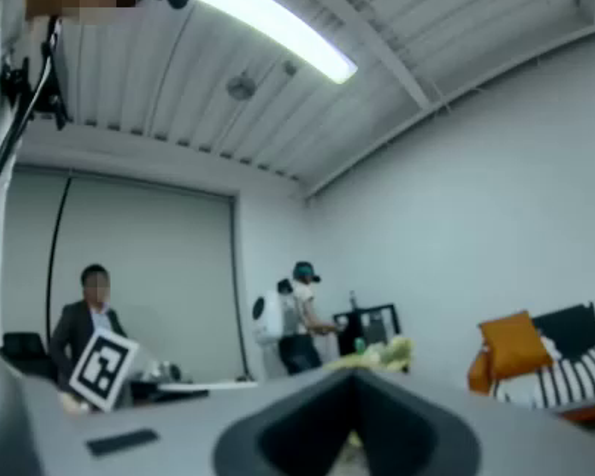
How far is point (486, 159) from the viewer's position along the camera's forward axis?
139.6 centimetres

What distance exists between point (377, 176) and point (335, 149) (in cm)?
64.5

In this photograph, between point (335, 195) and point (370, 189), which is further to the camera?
point (335, 195)

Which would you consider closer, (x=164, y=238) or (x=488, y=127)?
(x=488, y=127)

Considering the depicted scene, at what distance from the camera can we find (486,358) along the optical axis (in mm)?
919

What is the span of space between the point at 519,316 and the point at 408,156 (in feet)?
5.888

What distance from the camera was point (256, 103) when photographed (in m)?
1.974

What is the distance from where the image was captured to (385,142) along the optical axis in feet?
7.611

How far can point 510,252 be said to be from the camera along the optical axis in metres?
1.177

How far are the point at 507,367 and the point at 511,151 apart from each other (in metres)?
1.655

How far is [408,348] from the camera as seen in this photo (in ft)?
3.495

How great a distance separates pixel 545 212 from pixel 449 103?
4.594 ft

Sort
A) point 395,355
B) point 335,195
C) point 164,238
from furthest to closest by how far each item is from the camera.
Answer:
point 335,195, point 164,238, point 395,355

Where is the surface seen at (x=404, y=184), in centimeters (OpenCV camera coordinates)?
(106.1, -56.6, 206.2)

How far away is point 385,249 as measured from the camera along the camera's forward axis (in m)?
2.157

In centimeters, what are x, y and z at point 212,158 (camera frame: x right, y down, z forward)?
(-98.9, -91.0, 254.1)

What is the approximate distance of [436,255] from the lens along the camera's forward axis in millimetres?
1691

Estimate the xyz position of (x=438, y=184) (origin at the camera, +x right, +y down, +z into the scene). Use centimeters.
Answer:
(126.3, -52.3, 175.5)

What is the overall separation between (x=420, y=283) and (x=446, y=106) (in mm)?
1751

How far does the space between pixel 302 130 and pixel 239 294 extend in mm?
1857

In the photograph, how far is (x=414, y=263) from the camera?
186.2 centimetres

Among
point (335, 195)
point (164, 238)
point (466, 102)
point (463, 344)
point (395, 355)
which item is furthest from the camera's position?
point (335, 195)

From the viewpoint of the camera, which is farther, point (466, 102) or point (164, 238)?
point (164, 238)
